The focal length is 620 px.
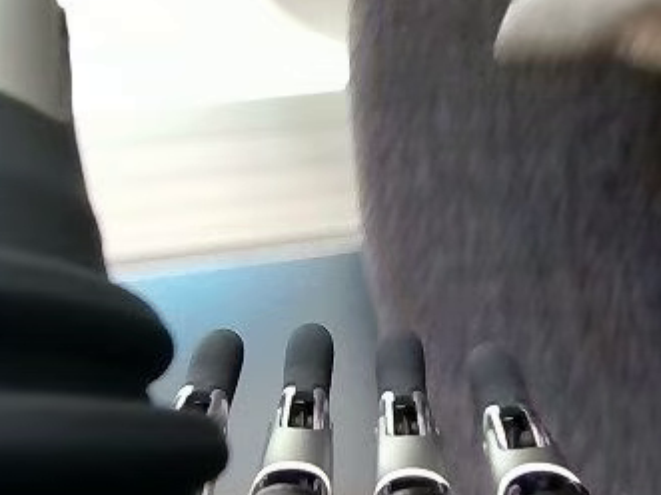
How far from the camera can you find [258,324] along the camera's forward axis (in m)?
0.625

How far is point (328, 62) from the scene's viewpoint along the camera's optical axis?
1579 millimetres

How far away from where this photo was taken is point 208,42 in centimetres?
155.1

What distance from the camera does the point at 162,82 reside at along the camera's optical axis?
1.539 metres

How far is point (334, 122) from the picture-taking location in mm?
1562

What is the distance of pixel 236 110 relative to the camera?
1540mm

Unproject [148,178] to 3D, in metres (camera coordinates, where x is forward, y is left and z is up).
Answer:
(1.506, 0.446, 0.171)

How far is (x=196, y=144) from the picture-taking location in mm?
1526

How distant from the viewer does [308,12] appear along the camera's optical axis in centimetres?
158.3

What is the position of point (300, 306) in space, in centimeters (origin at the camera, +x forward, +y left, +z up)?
(63.5, 3.2, -5.9)

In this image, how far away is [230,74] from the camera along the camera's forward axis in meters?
1.556
